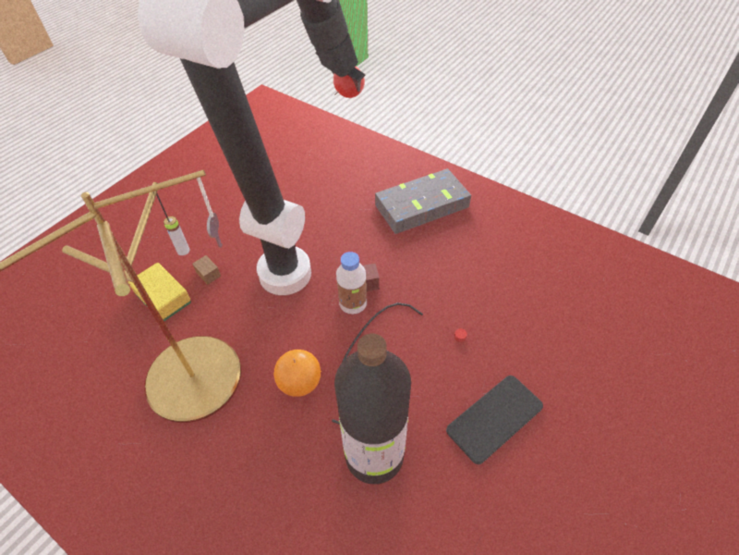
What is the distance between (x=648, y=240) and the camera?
7.065 feet

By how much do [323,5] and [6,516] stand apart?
1.664 m

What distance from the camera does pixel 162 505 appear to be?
73.5 centimetres

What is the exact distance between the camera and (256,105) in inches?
52.79

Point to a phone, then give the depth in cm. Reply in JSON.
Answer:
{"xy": [494, 419], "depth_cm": 79.8}

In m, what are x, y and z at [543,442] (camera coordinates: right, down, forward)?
(0.262, 0.248, 0.783)

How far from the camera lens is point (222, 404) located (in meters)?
0.817

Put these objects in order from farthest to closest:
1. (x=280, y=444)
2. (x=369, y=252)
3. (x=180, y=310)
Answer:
(x=369, y=252) → (x=180, y=310) → (x=280, y=444)

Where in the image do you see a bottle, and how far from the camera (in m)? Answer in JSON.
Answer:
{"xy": [351, 284], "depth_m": 0.867}

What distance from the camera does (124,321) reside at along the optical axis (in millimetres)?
931

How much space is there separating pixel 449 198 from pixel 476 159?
152.5cm

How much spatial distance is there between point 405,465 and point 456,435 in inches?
3.56

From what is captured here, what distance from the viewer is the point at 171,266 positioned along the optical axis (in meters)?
1.009

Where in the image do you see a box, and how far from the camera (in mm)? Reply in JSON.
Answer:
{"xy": [422, 201], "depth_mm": 1061}

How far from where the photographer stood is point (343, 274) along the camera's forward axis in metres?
0.863

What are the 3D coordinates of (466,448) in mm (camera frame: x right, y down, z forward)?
(145, 253, 771)

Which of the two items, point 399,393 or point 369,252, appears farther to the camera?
point 369,252

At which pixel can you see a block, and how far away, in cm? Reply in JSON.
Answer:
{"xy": [206, 269], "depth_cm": 96.8}

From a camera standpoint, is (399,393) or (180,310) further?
(180,310)

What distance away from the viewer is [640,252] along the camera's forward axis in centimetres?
101.2

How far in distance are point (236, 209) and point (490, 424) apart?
0.671 metres
